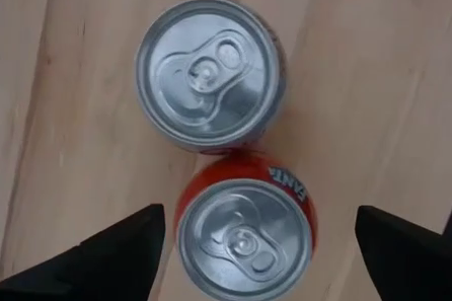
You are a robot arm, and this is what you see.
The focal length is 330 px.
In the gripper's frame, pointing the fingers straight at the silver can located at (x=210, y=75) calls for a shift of 19 millimeters to the left and 45 millimeters up.
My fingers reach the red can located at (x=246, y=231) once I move 5 millimeters to the left, 14 millimeters down and 17 millimeters forward.
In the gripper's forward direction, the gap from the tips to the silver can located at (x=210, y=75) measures 29 millimeters.
